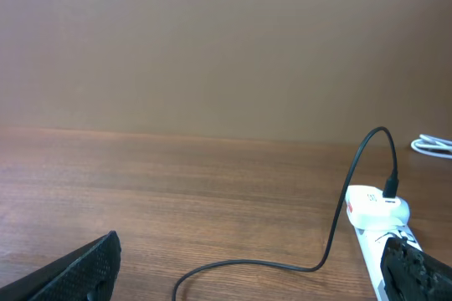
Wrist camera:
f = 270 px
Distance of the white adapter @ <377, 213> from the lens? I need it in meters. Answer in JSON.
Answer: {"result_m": 0.327}
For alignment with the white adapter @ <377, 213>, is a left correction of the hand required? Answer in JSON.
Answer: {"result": false}
